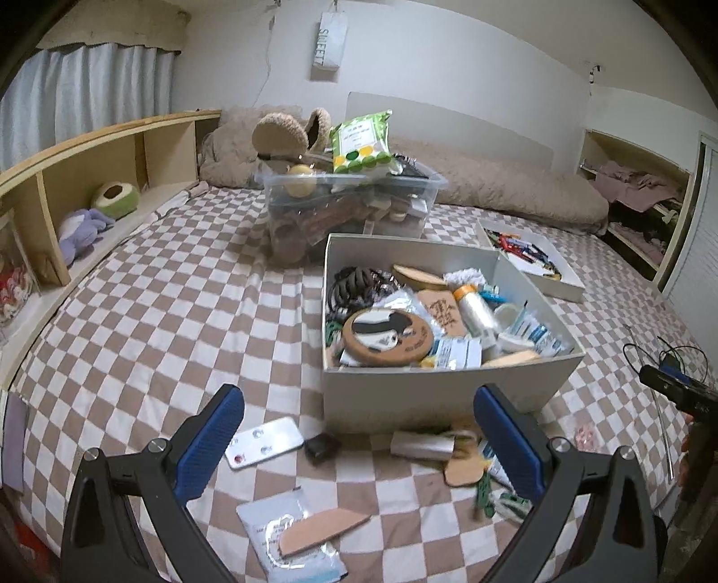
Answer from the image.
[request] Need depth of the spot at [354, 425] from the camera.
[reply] 10.5 inches.
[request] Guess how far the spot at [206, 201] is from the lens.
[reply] 29.0 inches.
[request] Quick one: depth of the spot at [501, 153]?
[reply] 44.0 inches.
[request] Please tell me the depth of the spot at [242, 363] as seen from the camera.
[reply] 13.0 inches.
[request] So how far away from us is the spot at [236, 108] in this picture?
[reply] 34.5 inches.
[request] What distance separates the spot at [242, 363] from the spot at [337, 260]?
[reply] 8.4 inches.
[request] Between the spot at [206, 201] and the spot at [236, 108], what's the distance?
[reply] 21.3 inches.
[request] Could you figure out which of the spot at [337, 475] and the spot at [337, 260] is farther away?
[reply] The spot at [337, 260].
